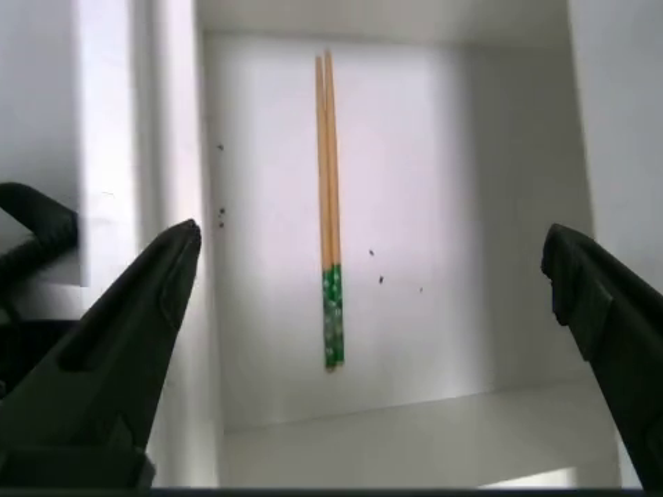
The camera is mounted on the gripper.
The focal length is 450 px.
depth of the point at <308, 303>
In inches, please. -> 12.9in.
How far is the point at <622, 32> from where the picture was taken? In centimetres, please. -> 16.6cm.
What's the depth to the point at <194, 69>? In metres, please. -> 0.197m.
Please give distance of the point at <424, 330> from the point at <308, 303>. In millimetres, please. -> 90mm.
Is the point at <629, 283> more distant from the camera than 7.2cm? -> Yep.
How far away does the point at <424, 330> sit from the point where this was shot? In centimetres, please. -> 33.6cm.
